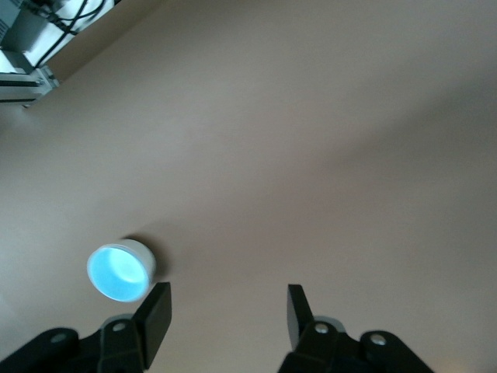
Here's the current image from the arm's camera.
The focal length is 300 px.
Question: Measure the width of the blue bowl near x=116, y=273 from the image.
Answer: 128 millimeters

